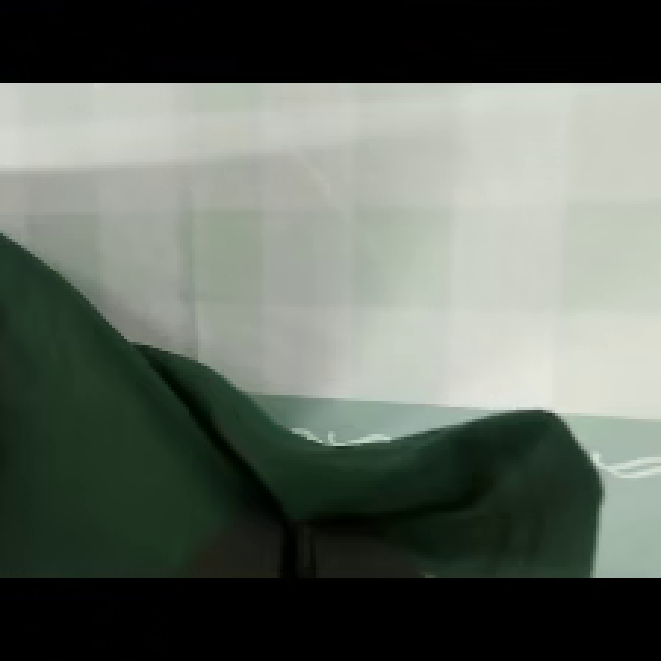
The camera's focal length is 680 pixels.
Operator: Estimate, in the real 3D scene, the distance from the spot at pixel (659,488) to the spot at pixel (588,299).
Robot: 79 millimeters
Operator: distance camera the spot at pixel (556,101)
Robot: 253 millimeters
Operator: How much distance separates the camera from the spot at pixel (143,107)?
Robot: 306 millimeters
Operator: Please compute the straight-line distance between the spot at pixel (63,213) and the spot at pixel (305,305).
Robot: 130 millimeters
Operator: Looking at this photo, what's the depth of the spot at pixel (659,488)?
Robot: 265 millimeters
